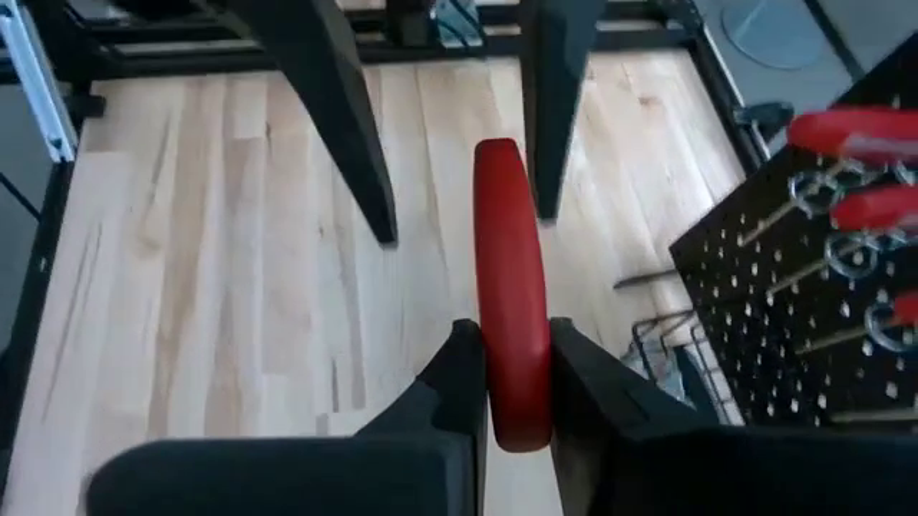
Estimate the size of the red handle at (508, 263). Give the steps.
True size ≈ 7.1 cm
Edge pixels: (497, 139), (526, 450)
Size in pixels = √((526 - 497)² + (450 - 139)²) = 312 px
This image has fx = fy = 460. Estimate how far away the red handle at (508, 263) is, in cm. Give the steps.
Depth = focal length × true size / size in pixels = 460 × 7.1 / 312 = 10.5 cm
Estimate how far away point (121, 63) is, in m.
0.512
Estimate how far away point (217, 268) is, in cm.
43.7
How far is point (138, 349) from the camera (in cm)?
40.0
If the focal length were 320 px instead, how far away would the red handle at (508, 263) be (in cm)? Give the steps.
Depth = focal length × true size / size in pixels = 320 × 7.1 / 312 = 7.3 cm
